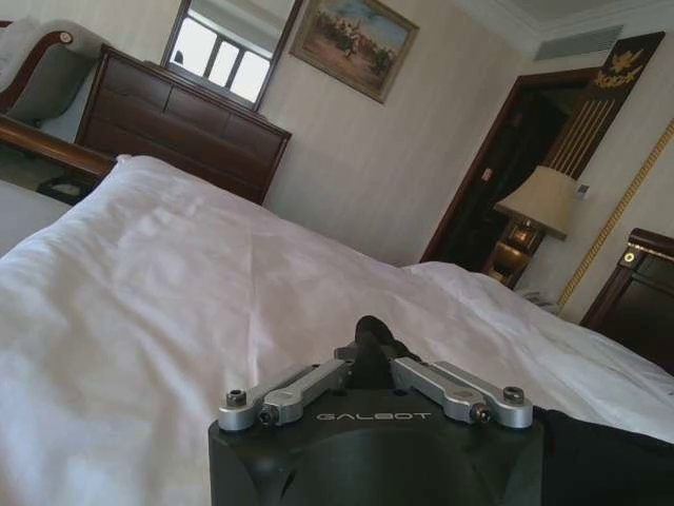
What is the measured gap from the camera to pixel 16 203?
3.226 ft

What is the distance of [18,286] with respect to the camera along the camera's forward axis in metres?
0.42

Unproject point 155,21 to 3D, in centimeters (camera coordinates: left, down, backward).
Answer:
(120.3, -155.2, -269.0)

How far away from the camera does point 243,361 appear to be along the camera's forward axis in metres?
0.47

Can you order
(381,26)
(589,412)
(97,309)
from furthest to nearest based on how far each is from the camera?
1. (381,26)
2. (589,412)
3. (97,309)

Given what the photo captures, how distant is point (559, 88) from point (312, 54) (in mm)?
1798

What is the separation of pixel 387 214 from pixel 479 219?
81.6 cm

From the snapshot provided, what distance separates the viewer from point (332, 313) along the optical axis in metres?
0.73

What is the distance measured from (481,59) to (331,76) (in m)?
1.24

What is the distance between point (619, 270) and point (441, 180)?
1797 millimetres

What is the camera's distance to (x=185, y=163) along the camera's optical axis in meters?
2.57

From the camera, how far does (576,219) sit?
93.72 inches

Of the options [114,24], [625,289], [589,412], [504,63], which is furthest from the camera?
[504,63]

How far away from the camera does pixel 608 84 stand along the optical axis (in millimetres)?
2490

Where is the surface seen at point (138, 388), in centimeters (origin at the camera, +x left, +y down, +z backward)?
(17.6, 11.3, -36.2)

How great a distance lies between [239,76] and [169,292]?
2727mm

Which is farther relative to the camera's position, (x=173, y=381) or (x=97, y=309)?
(x=97, y=309)

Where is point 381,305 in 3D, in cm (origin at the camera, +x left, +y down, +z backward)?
(-9.3, 10.1, -91.5)

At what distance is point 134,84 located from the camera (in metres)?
2.38

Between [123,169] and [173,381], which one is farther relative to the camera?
[123,169]

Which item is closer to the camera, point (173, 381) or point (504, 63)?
point (173, 381)

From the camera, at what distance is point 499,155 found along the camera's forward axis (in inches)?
136.02

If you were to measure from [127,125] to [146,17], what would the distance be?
32.48 inches
